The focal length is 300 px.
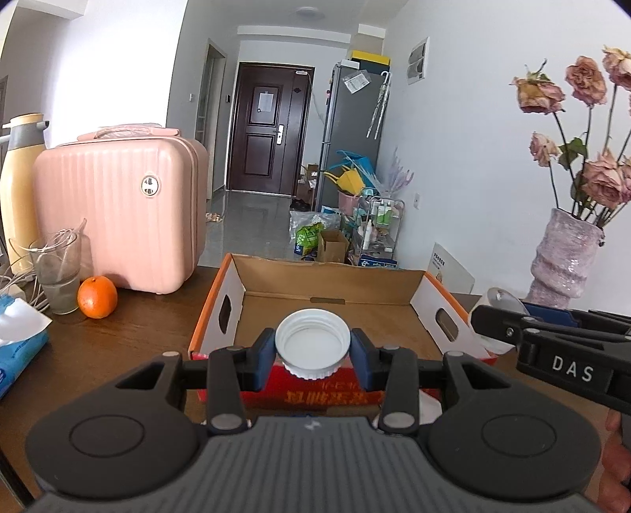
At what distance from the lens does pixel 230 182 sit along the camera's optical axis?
440.5cm

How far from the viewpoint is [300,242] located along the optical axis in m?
2.453

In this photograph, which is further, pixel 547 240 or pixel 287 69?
pixel 287 69

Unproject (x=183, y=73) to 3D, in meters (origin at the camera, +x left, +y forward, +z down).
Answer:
(1.208, 2.118, -1.743)

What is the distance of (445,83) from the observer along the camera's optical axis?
132.3 cm

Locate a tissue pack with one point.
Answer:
(19, 339)

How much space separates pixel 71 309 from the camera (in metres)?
0.320

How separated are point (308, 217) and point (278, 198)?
72.70 inches

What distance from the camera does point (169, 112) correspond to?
2.110 metres

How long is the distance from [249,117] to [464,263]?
155.13 inches

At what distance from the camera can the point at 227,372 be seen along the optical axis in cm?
8.3

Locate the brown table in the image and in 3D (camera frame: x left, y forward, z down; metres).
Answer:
(130, 327), at (0.244, 0.332, 0.086)

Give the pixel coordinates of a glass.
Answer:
(59, 272)

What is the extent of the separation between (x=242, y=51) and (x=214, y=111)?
1239 millimetres

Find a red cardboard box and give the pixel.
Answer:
(331, 303)

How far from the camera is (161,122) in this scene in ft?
6.805

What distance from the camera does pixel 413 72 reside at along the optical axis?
173.5 centimetres

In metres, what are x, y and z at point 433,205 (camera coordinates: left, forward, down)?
(-0.653, 1.507, -0.315)

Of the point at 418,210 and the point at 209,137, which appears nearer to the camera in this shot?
the point at 418,210

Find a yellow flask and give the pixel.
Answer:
(19,190)

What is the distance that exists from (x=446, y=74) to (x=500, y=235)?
1.049 m

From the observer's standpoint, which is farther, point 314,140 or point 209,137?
point 314,140

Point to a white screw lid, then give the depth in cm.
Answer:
(312, 342), 14.6 cm
